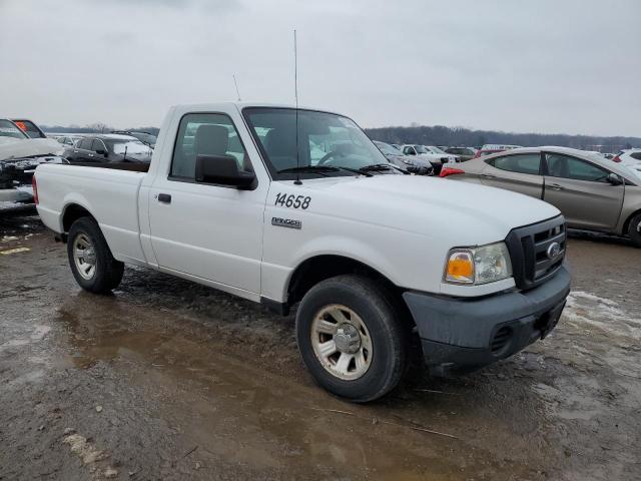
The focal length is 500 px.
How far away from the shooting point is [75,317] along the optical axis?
4.68 meters

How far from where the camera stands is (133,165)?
19.3ft

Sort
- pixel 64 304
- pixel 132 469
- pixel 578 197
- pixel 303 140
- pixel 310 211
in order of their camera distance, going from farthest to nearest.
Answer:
pixel 578 197
pixel 64 304
pixel 303 140
pixel 310 211
pixel 132 469

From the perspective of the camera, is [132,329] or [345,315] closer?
[345,315]

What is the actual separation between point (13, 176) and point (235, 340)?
653cm

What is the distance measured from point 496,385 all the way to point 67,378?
9.82 ft

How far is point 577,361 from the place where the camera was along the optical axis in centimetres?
388

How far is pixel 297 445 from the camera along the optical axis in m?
2.78

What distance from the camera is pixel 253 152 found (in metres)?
3.61

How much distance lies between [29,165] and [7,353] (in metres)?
6.00

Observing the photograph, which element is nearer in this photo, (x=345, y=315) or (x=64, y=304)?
(x=345, y=315)

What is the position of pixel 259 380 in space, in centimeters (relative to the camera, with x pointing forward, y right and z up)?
(352, -42, -98)

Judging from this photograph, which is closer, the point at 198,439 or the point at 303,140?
the point at 198,439

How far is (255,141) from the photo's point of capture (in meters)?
3.66

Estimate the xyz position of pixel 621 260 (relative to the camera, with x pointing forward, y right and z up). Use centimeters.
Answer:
(722, 433, -28)

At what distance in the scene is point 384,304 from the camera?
9.66 ft

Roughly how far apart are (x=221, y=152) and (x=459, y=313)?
2203 millimetres

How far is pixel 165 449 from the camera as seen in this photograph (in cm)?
273

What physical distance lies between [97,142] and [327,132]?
12.9 metres

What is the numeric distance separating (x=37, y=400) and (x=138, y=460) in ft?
3.39

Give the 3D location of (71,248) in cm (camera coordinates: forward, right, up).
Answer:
(536, -266, -8)

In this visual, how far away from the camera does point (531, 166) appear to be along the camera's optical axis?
873 cm

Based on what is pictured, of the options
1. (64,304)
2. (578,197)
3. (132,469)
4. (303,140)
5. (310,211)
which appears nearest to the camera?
(132,469)
